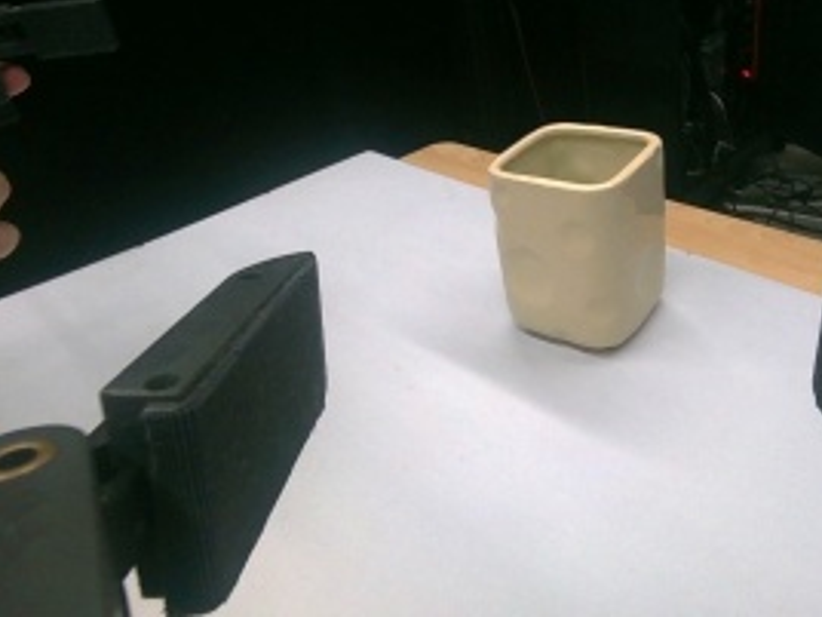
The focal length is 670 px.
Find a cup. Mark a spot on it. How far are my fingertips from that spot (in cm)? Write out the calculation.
Where the fingertips would meet: at (552, 287), depth ~ 11.2 cm
Cup: at (581, 234), depth ~ 34.3 cm
Forward = object depth - fingertip depth = 34.3 - 11.2 = 23.1 cm
Right of the fingertips ~ 3.3 cm
Down from the fingertips ~ -1.3 cm
Straight-line distance = sqrt(forward**2 + right**2 + down**2) = sqrt(23.1**2 + 3.3**2 + (-1.3)**2) = 23.4 cm
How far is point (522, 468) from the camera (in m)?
0.32
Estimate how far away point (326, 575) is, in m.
0.28
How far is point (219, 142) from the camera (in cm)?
101.7
